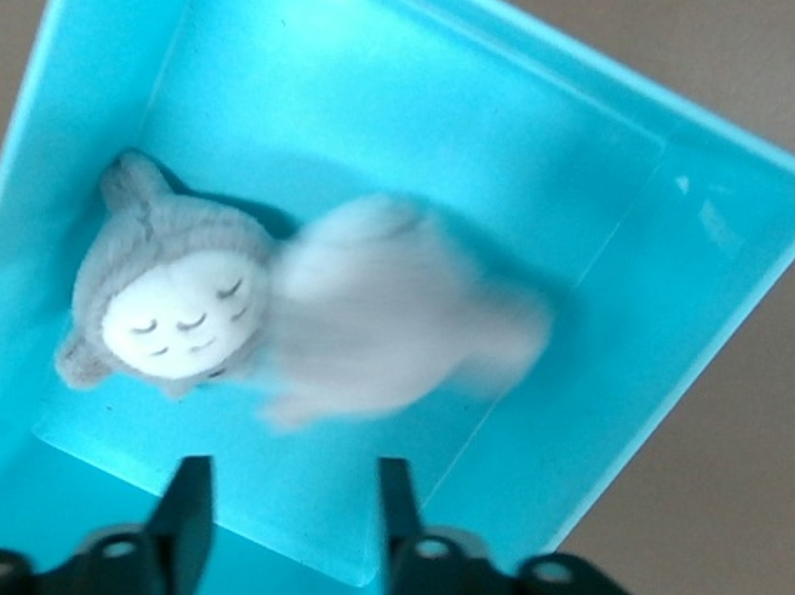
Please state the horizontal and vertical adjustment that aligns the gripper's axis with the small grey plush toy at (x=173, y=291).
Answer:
left 55 millimeters, up 42 millimeters
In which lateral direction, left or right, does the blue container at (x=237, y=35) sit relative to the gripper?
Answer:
left
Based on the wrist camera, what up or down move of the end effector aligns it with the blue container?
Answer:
up 152 millimeters
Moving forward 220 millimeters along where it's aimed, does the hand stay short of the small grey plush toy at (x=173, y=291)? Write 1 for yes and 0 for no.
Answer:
0
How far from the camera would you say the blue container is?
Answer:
299 millimeters
